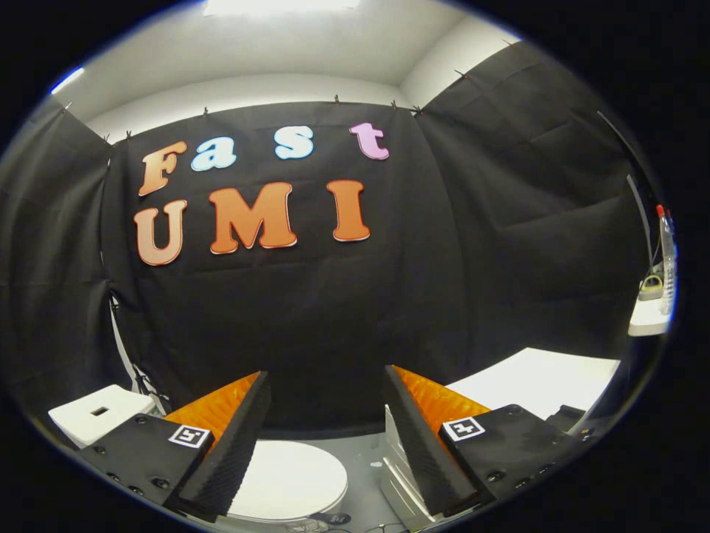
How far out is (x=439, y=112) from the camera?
44.45 inches

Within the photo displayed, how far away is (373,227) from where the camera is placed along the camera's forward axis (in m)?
1.114

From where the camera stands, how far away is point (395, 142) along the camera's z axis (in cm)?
120.3

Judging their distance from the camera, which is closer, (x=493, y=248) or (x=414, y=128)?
(x=493, y=248)

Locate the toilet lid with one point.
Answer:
[288,481]

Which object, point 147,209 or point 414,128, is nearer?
point 147,209

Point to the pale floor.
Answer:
[362,451]

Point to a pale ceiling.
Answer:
(288, 52)

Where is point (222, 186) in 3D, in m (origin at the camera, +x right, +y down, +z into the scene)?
(-0.614, -0.446, 0.974)

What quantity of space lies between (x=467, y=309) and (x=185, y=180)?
1624 mm

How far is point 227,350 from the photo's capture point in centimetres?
97.9

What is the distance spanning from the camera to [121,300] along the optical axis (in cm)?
88.5

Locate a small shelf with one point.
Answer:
(648,318)

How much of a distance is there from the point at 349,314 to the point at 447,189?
2.984 ft

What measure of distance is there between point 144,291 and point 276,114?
1.348 meters

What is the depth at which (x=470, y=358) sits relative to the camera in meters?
1.110

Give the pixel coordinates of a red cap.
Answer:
(660,210)

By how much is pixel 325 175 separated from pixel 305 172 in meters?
0.097

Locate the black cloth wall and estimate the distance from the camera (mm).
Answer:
[304,326], 1030 mm

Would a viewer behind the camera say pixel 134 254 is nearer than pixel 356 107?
Yes

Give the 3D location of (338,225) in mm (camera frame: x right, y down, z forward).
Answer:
(-72, -213, 1079)

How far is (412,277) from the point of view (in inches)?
44.41

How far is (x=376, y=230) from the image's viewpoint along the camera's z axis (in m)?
1.117
